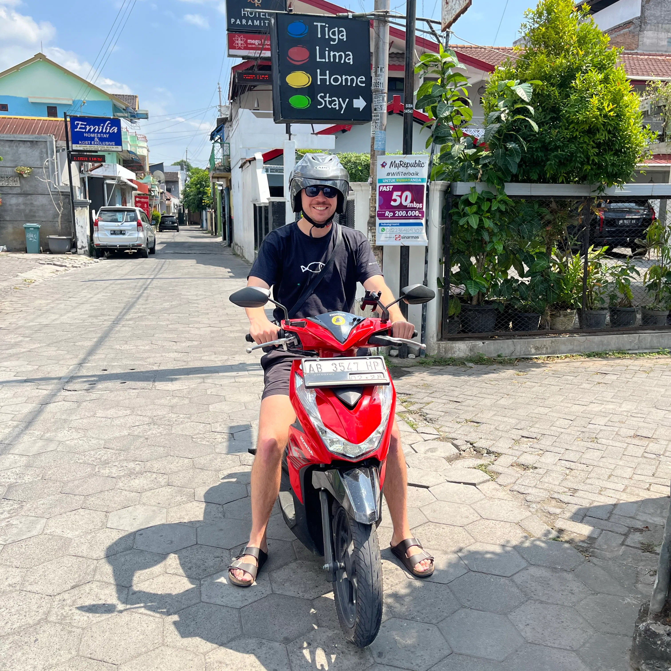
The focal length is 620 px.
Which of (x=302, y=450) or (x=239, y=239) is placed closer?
(x=302, y=450)

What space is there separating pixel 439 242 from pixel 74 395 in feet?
13.2

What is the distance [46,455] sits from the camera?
167 inches

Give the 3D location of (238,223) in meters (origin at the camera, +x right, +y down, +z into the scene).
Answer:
(-3.87, -4.47, 24.61)

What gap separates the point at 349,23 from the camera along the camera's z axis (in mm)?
7648

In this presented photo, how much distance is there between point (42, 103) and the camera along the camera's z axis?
1582 inches

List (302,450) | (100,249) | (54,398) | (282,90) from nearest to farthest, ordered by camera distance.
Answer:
(302,450), (54,398), (282,90), (100,249)

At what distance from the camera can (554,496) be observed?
3756mm

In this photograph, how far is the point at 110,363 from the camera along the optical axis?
21.9ft

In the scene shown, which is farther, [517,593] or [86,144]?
[86,144]

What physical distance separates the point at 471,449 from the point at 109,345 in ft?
16.0

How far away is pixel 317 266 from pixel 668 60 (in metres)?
28.1

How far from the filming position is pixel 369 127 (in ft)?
59.9

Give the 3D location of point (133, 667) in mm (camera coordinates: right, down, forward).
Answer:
(-768, 1259, 2338)

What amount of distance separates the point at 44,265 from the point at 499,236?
555 inches

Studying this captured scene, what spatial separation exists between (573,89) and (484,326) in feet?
8.67

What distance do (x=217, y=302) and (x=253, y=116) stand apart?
41.3ft

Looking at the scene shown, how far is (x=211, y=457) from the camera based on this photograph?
4285mm

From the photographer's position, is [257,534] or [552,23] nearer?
[257,534]

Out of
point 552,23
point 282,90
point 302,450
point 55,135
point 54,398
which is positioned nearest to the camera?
point 302,450

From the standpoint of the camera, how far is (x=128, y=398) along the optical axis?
18.1 feet

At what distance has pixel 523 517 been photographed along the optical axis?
3.53m

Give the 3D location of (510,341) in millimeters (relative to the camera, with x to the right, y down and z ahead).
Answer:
(1975, 71, 6957)
